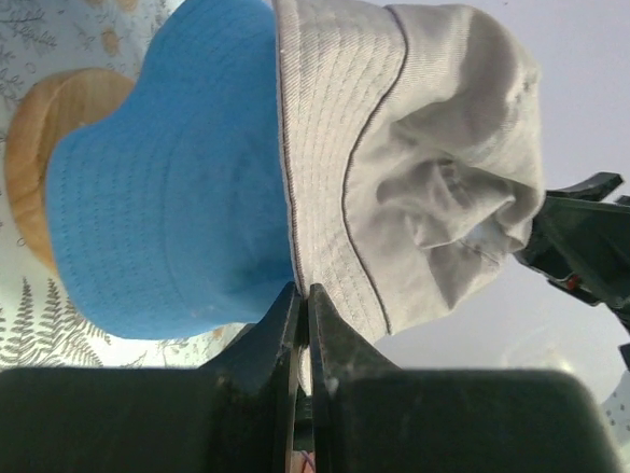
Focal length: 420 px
How far does the camera sit from the blue fabric bucket hat at column 170, row 221? Reply in plain English.
Answer:
Depth: 7.5 in.
What is the depth value of the spot at column 470, row 3? Reply in plain English.
Answer:
Approximately 26.3 in.
Tell me the distance from the viewpoint to the round wooden stand at column 30, row 156. Reply in plain English.
Answer:
Around 9.0 in.
What's nearer the camera in this picture, the spot at column 589, row 26 or the spot at column 1, row 237? Reply in plain English.
Answer:
The spot at column 1, row 237 sits closer.
